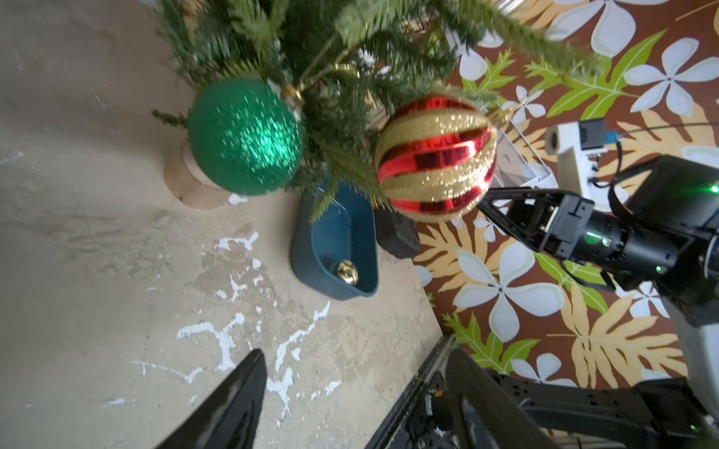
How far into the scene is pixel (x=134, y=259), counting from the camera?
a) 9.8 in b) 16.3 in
a) 9.8 in

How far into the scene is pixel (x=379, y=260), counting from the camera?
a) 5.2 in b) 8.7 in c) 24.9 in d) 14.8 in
c) 24.9 in

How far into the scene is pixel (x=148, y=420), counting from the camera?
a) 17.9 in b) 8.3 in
b) 8.3 in

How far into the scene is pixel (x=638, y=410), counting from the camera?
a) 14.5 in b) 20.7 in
a) 14.5 in

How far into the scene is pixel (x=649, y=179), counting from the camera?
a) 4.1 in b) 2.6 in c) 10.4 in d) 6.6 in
c) 10.4 in

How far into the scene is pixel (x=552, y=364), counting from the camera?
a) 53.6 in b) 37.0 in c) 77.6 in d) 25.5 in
d) 25.5 in

